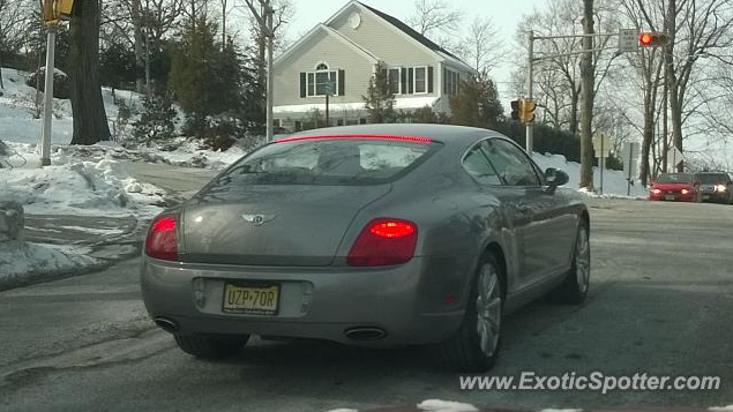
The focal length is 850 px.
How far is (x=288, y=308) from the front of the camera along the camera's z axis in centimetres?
430

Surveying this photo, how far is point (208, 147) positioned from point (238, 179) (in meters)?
28.0

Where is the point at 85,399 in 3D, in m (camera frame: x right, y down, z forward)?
(-1.45, 1.00, 4.40)

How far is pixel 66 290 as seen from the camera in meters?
7.67

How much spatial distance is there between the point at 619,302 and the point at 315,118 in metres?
36.2

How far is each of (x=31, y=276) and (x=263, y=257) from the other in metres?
4.70

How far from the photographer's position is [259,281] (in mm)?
4356

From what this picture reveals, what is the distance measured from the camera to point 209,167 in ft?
84.1

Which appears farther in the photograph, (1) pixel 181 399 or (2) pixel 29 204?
(2) pixel 29 204

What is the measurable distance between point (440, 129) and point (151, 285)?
2.11m

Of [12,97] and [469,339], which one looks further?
[12,97]

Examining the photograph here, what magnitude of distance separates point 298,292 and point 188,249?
692 mm

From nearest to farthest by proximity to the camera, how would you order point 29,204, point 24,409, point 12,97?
point 24,409
point 29,204
point 12,97

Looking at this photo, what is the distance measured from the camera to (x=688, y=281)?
834 cm

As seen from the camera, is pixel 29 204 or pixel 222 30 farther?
pixel 222 30

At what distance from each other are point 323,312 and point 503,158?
2243 millimetres

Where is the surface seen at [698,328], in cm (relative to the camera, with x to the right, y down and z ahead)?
(237, 87, 606)

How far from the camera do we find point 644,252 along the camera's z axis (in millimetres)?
10803

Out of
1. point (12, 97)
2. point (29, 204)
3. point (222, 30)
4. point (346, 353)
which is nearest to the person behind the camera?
point (346, 353)

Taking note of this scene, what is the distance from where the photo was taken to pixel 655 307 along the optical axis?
6.89 m

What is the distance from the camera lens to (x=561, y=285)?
6.81 m

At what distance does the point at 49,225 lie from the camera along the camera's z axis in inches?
445

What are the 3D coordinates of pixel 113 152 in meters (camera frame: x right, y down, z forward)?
(-6.95, -1.46, 23.38)
